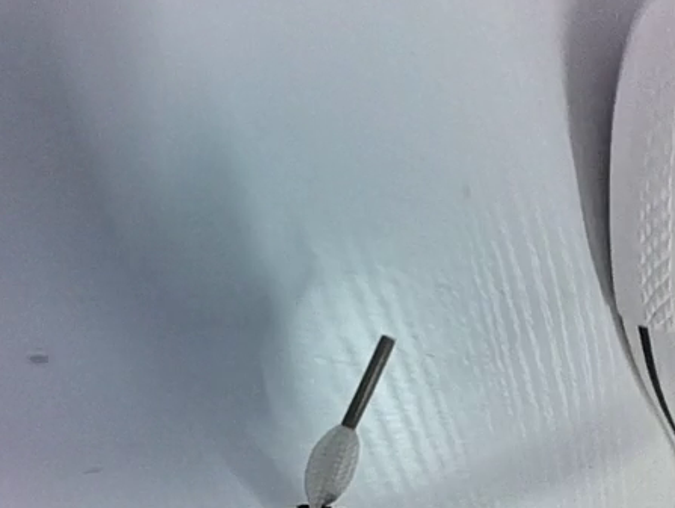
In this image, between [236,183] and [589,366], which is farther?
[589,366]

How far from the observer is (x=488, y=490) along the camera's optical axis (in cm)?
13.5

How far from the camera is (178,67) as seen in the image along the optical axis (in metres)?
0.10

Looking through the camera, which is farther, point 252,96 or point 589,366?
point 589,366

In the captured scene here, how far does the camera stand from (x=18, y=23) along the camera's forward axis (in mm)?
93

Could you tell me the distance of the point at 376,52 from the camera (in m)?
0.11

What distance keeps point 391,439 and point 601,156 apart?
9.5 cm

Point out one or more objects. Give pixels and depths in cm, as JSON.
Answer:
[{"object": "dark aglet", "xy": [369, 378], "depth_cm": 12.1}]

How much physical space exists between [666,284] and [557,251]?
0.101 ft

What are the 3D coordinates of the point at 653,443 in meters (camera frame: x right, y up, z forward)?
(0.111, -0.065, 0.149)

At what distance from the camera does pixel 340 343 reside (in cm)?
11.9

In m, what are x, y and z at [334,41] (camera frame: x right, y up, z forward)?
(0.000, 0.048, 0.109)

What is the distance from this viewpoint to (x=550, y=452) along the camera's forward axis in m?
0.14

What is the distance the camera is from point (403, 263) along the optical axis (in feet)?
0.39

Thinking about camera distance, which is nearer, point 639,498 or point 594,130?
point 594,130

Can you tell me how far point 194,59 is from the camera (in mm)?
103

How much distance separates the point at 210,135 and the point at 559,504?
0.15 m

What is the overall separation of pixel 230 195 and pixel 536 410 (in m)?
0.10
